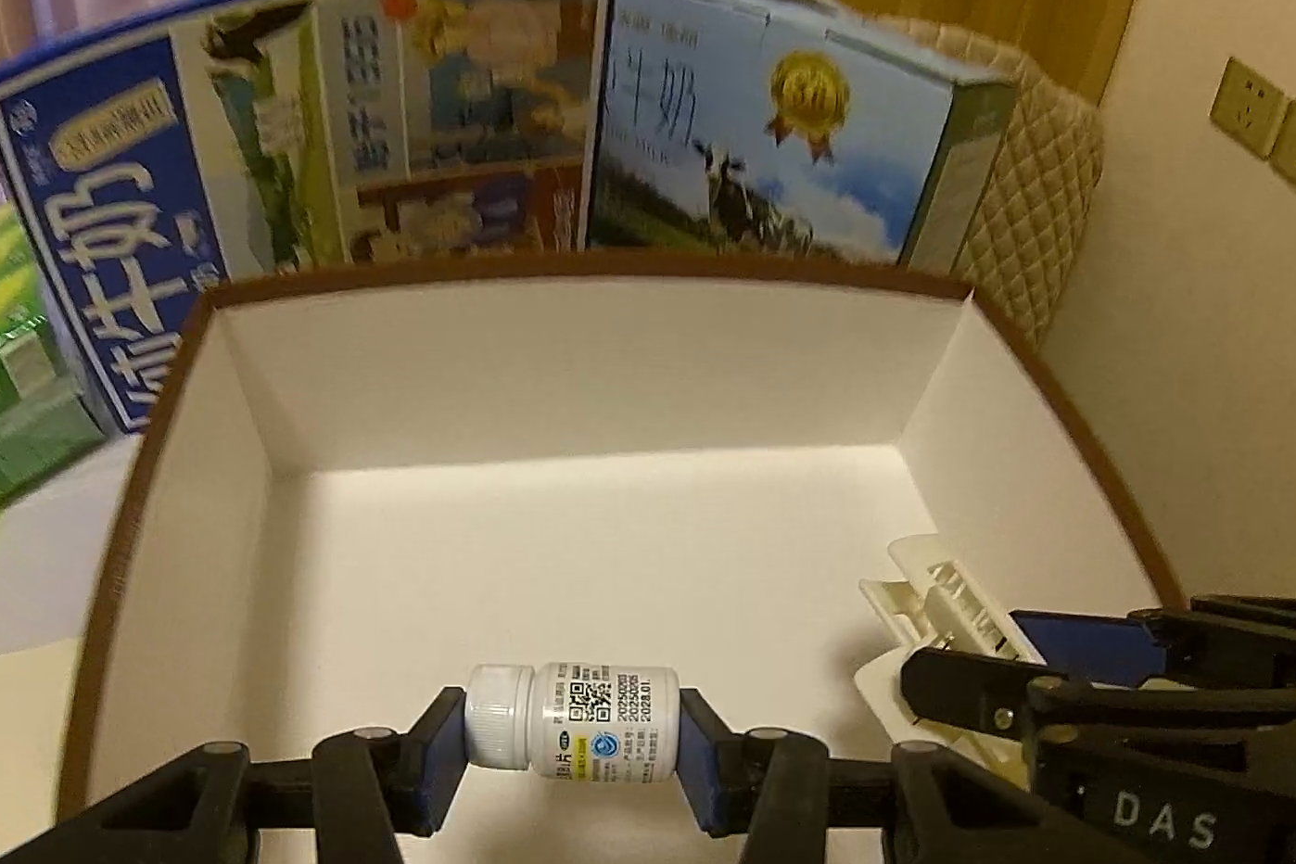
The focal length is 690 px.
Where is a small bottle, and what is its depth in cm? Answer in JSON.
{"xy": [571, 717], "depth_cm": 14.0}
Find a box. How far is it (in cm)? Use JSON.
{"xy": [375, 106], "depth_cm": 24.6}
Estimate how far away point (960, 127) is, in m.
0.247
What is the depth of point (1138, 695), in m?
0.104
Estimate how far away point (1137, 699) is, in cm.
10.3
